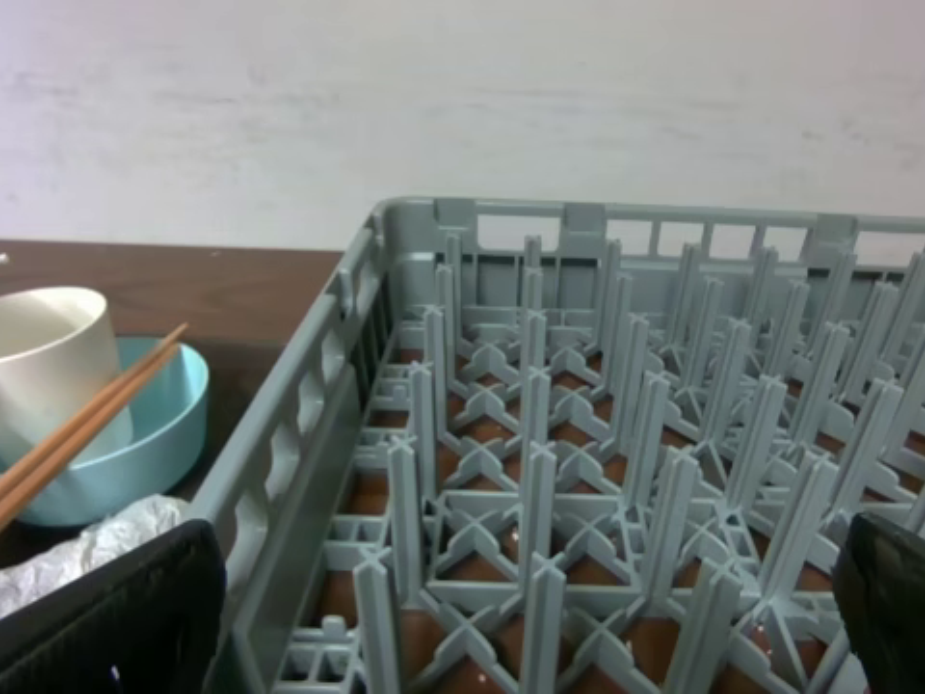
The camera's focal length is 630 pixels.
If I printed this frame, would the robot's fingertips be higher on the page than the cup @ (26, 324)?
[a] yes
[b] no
b
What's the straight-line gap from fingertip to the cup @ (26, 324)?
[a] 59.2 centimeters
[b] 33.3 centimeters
b
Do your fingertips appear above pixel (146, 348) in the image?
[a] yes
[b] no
b
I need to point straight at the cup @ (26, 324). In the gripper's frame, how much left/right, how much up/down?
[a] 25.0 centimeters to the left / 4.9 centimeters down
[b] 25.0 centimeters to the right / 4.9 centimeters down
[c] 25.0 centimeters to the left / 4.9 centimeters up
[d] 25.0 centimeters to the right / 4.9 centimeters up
a
